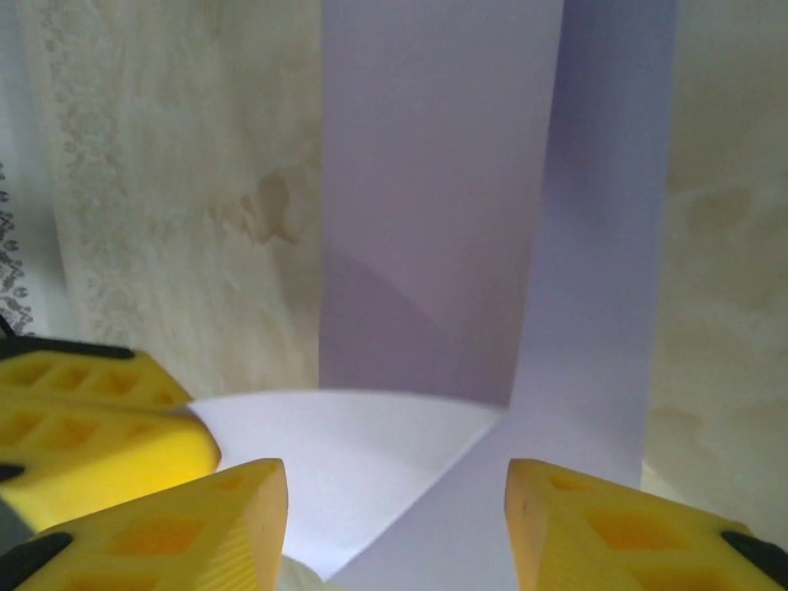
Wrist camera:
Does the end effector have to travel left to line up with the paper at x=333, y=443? yes
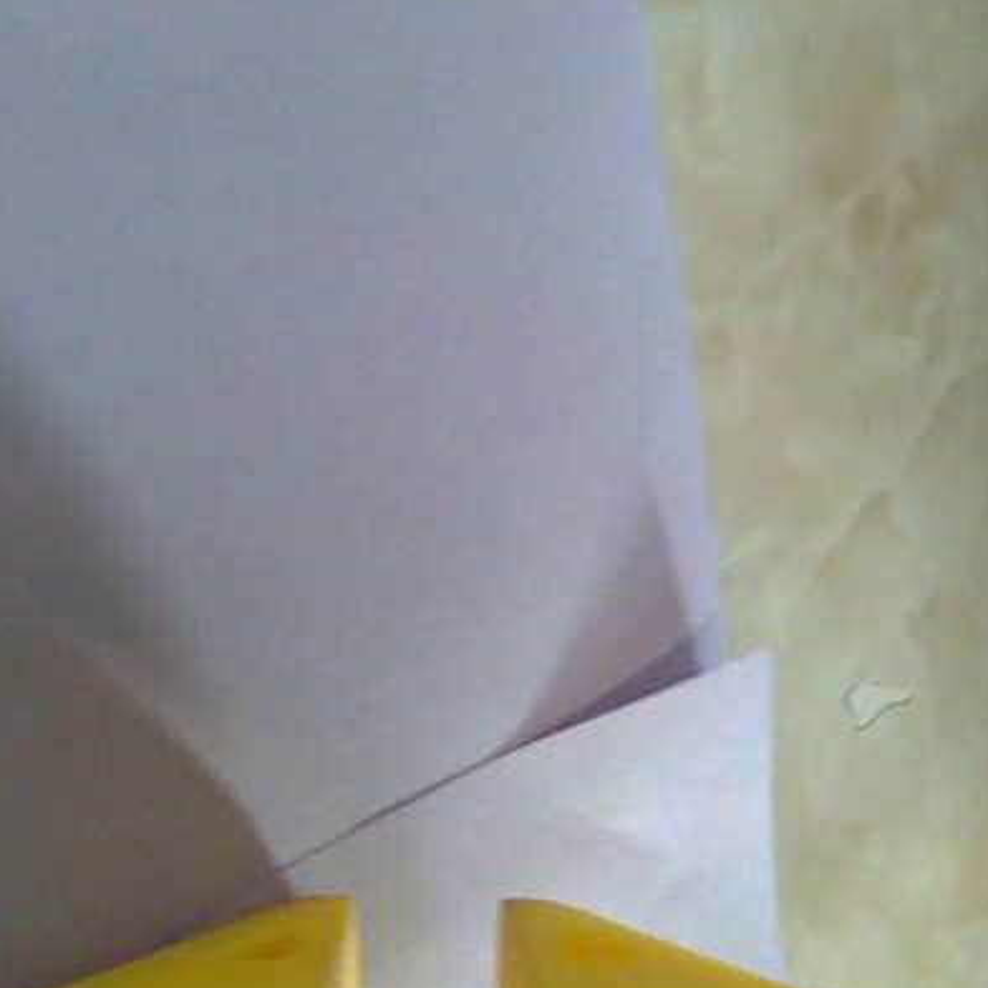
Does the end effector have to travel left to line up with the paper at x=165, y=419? yes
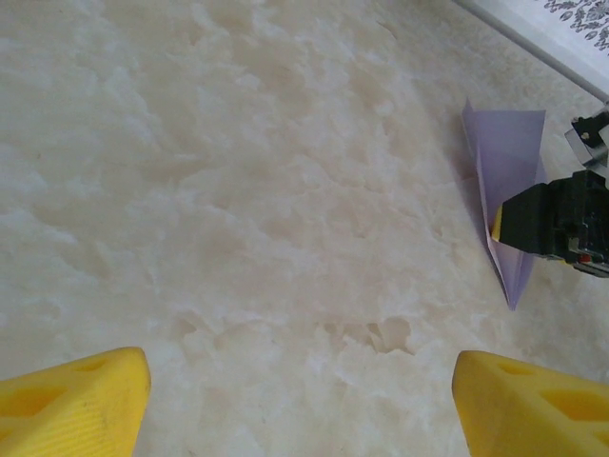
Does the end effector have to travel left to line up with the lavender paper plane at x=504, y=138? no
